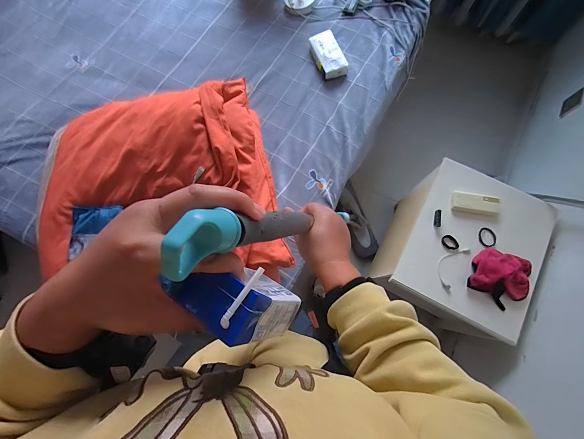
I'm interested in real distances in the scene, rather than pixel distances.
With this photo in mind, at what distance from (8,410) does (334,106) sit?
1.071 metres

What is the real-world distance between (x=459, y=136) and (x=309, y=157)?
1194mm

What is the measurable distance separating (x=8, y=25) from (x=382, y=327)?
1831 millimetres

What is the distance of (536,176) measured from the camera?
4.052 feet

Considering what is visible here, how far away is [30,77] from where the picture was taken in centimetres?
114.2

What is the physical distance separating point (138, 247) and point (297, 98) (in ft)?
3.327

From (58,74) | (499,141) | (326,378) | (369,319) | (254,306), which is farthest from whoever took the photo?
(499,141)

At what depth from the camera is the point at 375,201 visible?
1955 millimetres

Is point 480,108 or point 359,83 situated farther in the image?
point 480,108

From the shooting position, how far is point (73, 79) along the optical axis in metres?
1.148

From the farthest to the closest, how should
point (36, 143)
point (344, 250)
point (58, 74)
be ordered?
point (58, 74)
point (36, 143)
point (344, 250)

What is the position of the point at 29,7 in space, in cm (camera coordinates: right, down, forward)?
(-111.0, -89.7, 124.0)

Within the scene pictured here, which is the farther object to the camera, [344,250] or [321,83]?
[321,83]

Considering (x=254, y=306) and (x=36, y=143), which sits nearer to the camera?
(x=254, y=306)

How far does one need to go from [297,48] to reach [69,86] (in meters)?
0.903

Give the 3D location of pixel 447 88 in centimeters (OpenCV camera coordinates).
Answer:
(90.7, -76.4, 171.0)

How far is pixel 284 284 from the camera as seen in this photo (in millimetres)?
892

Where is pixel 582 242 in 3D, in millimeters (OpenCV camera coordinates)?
(815, 65, 821)

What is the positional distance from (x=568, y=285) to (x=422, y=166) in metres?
1.113

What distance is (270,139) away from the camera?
41.10 inches

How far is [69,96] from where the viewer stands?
112.6cm

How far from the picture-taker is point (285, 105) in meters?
1.080

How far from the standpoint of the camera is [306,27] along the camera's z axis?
45.76 inches
